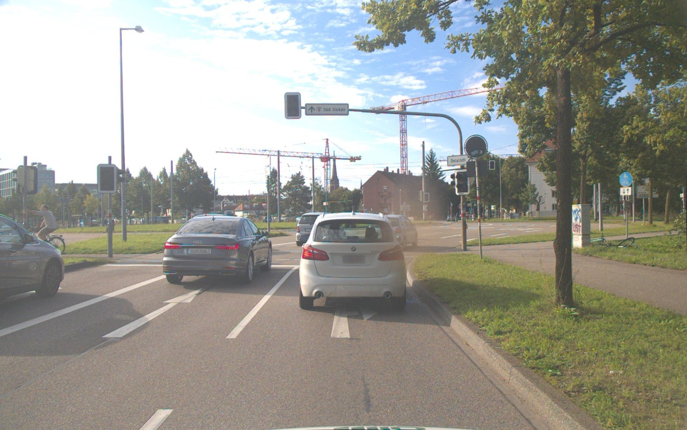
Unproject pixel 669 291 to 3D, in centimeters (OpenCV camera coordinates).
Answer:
(533, 128, 962)

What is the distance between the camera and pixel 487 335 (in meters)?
6.73

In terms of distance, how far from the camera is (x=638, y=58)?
8821mm

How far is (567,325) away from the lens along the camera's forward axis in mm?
6894

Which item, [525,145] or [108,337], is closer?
[108,337]

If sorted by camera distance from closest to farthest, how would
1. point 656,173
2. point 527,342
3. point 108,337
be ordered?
point 527,342, point 108,337, point 656,173

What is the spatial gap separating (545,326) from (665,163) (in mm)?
35906

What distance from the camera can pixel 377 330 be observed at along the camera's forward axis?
25.8 ft

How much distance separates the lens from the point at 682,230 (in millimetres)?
17000

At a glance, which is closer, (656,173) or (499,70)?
(499,70)

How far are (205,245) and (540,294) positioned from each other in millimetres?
6592

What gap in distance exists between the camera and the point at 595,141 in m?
29.3

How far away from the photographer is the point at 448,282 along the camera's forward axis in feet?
36.8

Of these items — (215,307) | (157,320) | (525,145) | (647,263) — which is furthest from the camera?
(525,145)

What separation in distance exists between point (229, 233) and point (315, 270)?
364 centimetres

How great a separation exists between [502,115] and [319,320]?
4648mm

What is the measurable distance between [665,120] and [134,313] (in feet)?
36.2

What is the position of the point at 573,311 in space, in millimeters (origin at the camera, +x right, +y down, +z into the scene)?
(2927, 1239, 7542)

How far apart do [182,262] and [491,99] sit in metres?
6.79

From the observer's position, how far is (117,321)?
325 inches

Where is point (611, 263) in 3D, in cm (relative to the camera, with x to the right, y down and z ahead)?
(667, 127, 1469)

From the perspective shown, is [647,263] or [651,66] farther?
[647,263]

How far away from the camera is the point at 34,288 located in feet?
33.3
